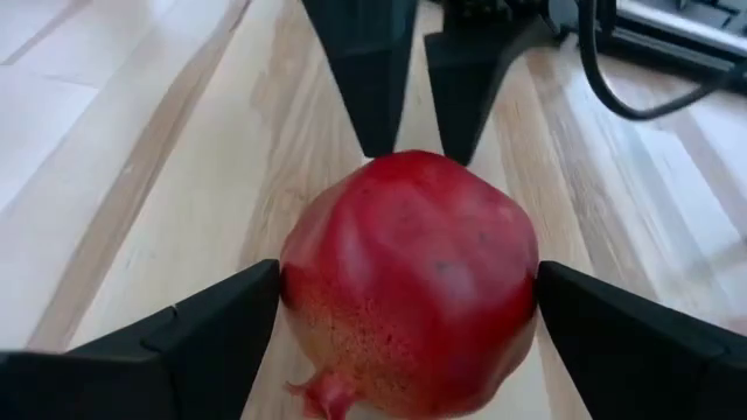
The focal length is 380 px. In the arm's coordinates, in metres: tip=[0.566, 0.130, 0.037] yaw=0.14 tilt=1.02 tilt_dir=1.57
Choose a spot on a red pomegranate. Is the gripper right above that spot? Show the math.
Red pomegranate: pixel (411, 261)
Spot straight below the gripper: (410, 276)
Gap right in the image ≈ -0.007 m
Gap up in the image ≈ -0.008 m, after correcting for the viewing angle (in raw pixels, the point is above the landing spot)
Image right, in the arm's axes = (cos(yaw), sin(yaw)) = (cos(0.14), sin(0.14)) = (0.990, 0.140)
Image up, in the arm's axes = (-sin(yaw), cos(yaw)) = (-0.140, 0.990)
Move = gap right * image right + gap up * image up = -0.007 * (0.990, 0.140) + (-0.008) * (-0.140, 0.990) = (-0.006, -0.009) m
Goal = tip + move = (0.566, 0.130) + (-0.006, -0.009) = (0.560, 0.121) m
Distance to move = sqrt((-0.006)^2 + (-0.009)^2) = 0.011 m
Lined up (within 0.02 m)? 0.011 < 0.02, so yes
